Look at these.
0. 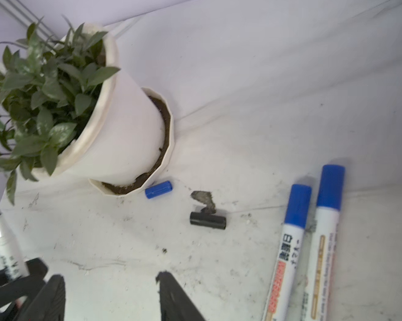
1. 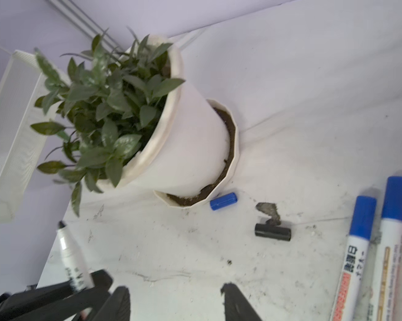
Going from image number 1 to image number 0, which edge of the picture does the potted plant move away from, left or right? Right.
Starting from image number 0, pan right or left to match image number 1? Left.
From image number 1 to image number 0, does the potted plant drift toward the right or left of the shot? Left.
